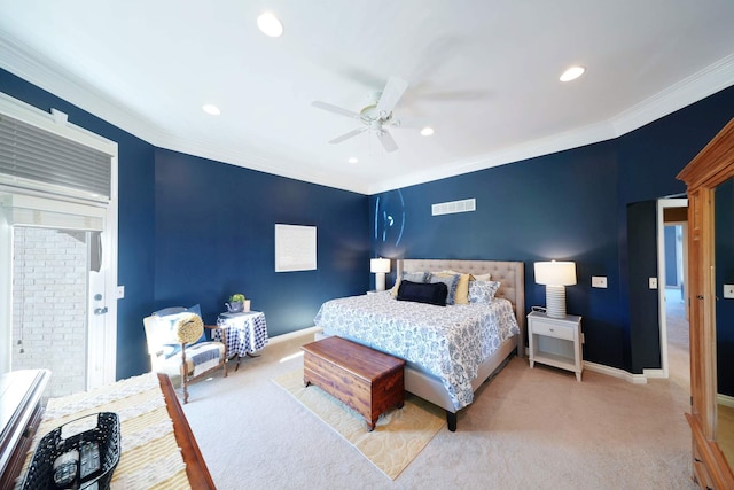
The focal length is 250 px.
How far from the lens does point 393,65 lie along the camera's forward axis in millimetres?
1971

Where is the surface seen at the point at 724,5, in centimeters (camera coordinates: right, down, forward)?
(220, -147, 155)

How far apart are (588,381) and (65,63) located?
575cm

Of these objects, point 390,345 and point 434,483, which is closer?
point 434,483

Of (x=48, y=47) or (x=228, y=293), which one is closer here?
(x=48, y=47)

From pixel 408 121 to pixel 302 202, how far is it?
2490 mm

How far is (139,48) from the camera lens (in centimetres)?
182

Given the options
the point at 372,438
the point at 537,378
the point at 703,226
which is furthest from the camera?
the point at 537,378

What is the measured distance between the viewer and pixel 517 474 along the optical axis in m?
1.71

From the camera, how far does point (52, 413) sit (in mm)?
1015

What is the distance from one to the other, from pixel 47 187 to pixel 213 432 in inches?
95.5

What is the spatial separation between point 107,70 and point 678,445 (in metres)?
5.32

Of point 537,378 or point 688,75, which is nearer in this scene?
point 688,75

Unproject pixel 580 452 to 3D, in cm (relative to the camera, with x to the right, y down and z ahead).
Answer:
(159, 154, 187)

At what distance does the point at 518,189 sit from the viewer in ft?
12.1

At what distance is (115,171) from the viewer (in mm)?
2592

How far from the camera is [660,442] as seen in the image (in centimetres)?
193

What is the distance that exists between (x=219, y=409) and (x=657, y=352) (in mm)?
4776

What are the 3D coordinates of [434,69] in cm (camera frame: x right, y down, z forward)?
(54, -142, 203)

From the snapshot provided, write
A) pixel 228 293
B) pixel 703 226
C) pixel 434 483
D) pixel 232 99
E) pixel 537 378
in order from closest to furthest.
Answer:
pixel 703 226, pixel 434 483, pixel 232 99, pixel 537 378, pixel 228 293

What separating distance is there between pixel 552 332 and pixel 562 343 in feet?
1.67

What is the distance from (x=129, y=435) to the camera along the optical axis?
899 millimetres

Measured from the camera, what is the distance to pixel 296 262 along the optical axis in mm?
4426
